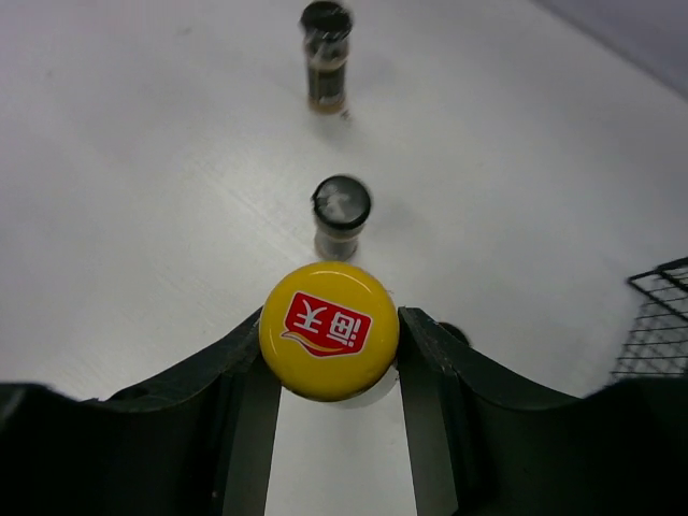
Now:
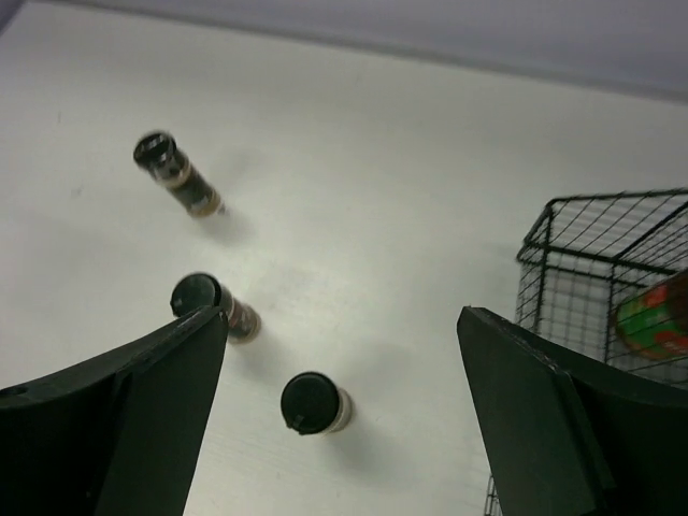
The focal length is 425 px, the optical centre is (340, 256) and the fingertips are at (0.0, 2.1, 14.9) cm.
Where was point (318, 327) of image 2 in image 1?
[418, 277]
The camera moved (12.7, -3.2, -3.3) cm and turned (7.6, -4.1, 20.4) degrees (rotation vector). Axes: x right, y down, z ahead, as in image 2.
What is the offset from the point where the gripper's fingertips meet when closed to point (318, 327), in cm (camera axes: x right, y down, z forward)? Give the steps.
Match in image 1: (418, 277)
Lens distortion: small
With the camera's turn undone = (418, 277) rotated by (-7.6, 4.1, -20.4) degrees = (463, 299)
Disparity in x = 463 − 318 = 145 px
Pixels from centre = 463 − 340 = 123 px
Depth = (focal length × move right − pixels from centre × move ahead) ÷ disparity = (425 × 12.7 − 123 × (-3.3)) ÷ 145 = (5397.5 − (-405.9)) ÷ 145 = 5803.4 ÷ 145 = 40.0 cm
Right of the camera = (x − centre x) × depth ÷ focal length = (318 − 340) × 40.0 ÷ 425 = -2.1 cm
Down from the camera = (y − centre y) × depth ÷ focal length = (327 − 256) × 40.0 ÷ 425 = 6.7 cm
From the fingertips = (right, down, depth) − fingertips = (-2.1, 6.7, 40.0) − (0.0, 2.1, 14.9) = (-2.1, 4.6, 25.1) cm
Between the fingers? no
